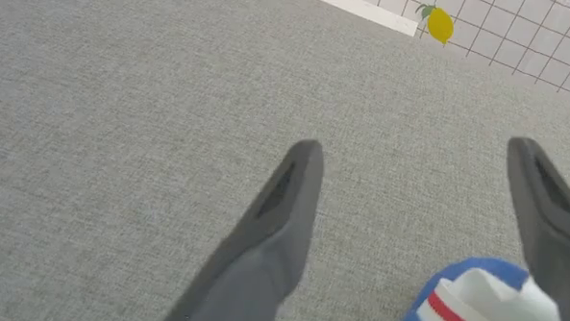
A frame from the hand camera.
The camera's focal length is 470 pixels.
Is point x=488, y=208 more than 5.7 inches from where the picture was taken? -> yes
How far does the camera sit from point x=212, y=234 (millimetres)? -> The camera is 204 millimetres from point x=212, y=234.
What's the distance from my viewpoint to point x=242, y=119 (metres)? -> Roughly 0.253 metres from the viewpoint.
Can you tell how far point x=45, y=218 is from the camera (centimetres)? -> Point x=45, y=218 sits about 20.1 centimetres away.
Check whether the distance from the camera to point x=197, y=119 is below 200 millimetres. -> no
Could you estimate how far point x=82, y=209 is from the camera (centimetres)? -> Its depth is about 20.5 centimetres.
